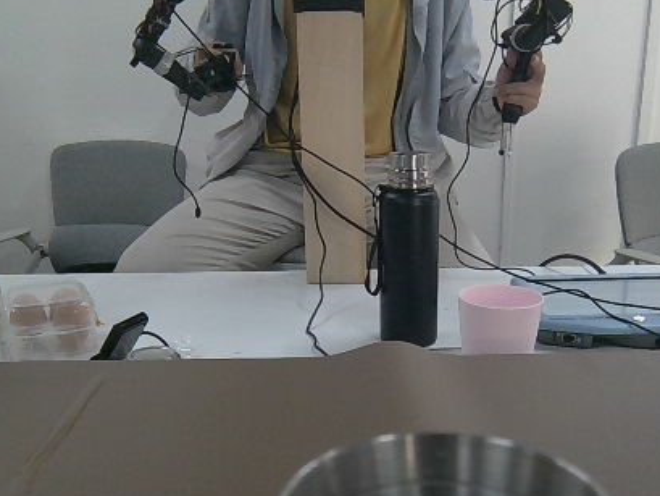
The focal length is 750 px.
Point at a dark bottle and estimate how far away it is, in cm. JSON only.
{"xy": [409, 202], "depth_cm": 84.7}
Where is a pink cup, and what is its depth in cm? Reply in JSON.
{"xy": [497, 312], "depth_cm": 64.1}
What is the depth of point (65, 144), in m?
2.281
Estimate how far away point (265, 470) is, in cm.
42.0
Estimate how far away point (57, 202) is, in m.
2.308
